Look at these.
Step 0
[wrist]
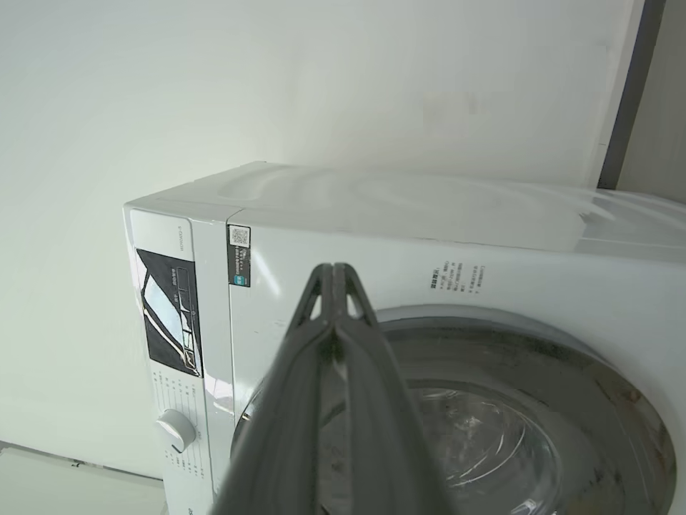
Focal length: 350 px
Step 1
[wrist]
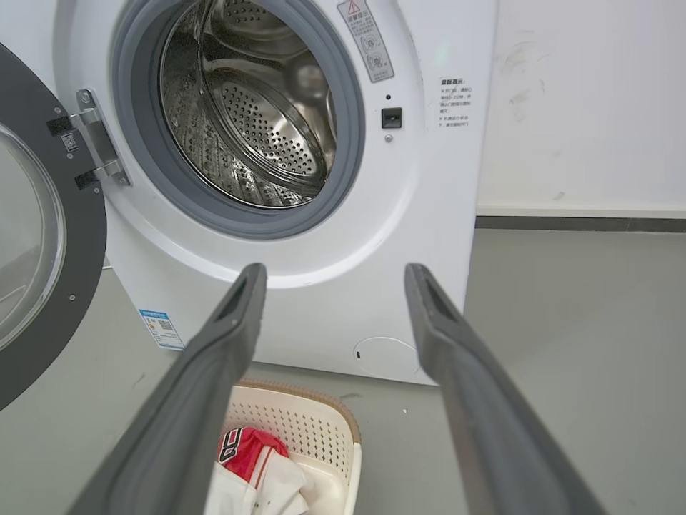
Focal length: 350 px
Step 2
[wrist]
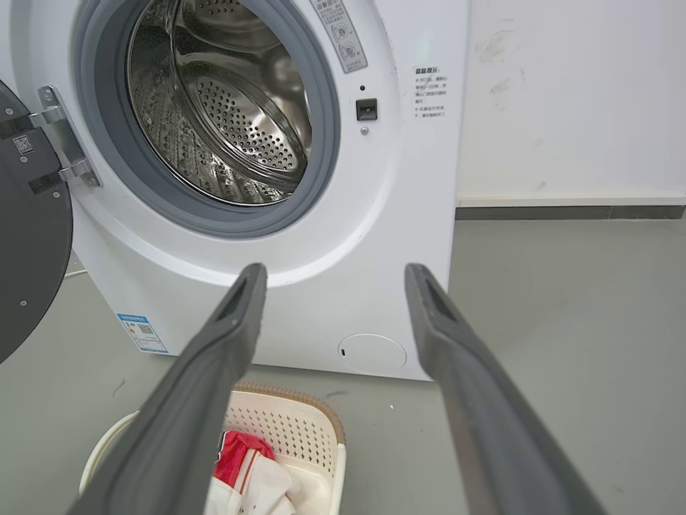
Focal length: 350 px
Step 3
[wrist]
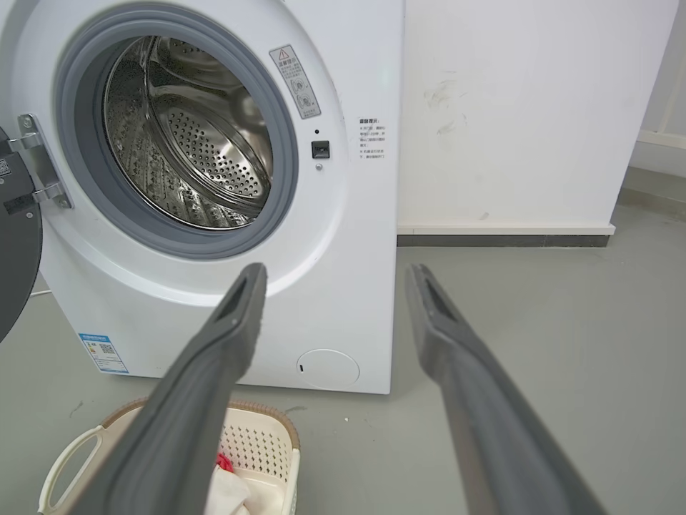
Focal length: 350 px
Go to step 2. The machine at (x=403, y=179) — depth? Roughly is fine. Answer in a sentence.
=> That's 16in.
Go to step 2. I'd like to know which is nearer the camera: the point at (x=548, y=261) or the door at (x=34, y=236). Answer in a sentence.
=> The door at (x=34, y=236) sits closer.
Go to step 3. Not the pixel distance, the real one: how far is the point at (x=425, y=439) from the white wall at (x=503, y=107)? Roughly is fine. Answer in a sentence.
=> That's roughly 33in.
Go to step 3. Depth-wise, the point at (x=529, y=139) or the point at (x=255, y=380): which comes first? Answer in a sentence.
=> The closer one is the point at (x=255, y=380).
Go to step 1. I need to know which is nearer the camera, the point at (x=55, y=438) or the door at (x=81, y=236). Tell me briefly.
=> The door at (x=81, y=236), I think.
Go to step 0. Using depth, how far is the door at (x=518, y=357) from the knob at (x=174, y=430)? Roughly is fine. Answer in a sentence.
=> That's roughly 17in.
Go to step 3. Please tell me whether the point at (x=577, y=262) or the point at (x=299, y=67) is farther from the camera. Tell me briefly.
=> the point at (x=577, y=262)
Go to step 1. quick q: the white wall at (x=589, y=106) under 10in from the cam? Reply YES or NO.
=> NO.
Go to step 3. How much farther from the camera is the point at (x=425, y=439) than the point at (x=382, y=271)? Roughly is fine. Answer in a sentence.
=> I'd say 4in.
